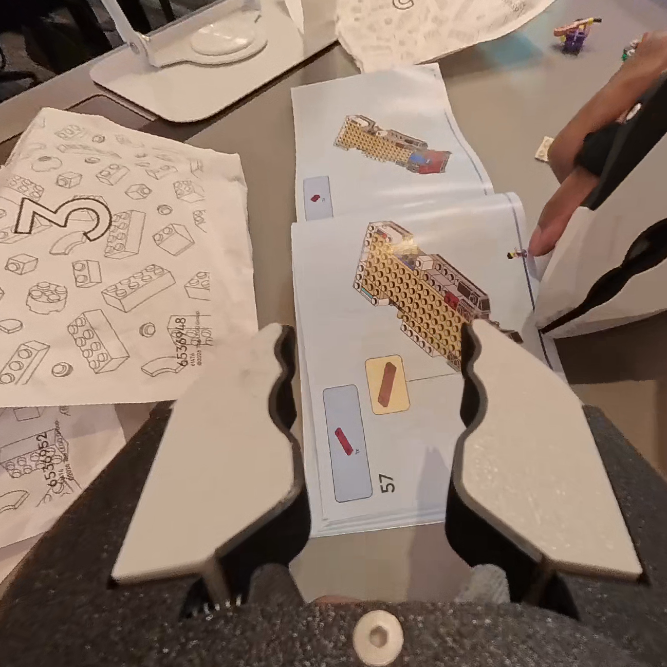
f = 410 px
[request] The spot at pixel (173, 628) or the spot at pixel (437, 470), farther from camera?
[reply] The spot at pixel (437, 470)
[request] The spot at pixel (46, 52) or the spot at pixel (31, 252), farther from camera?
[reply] The spot at pixel (46, 52)
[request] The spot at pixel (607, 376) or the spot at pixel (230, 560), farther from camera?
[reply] The spot at pixel (607, 376)
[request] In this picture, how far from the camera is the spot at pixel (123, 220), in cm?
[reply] 23 centimetres
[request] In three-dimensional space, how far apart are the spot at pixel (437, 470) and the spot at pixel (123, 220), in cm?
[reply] 20 centimetres
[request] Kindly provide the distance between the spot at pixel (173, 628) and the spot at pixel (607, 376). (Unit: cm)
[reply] 22 centimetres
